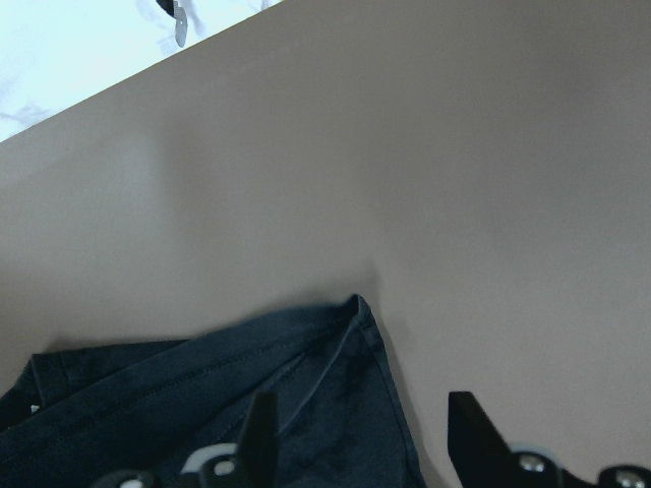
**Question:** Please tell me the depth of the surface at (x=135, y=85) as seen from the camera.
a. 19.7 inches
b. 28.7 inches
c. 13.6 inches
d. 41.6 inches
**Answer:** c. 13.6 inches

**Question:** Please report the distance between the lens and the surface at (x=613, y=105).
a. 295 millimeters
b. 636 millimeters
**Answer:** a. 295 millimeters

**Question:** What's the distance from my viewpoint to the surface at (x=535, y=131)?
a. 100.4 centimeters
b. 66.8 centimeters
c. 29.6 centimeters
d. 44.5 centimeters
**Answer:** c. 29.6 centimeters

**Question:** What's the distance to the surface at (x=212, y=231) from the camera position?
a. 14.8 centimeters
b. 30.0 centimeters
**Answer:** b. 30.0 centimeters

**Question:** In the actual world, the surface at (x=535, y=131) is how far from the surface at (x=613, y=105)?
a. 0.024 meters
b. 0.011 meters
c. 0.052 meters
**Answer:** c. 0.052 meters

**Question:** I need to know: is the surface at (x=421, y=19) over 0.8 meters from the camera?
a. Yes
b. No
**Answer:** b. No

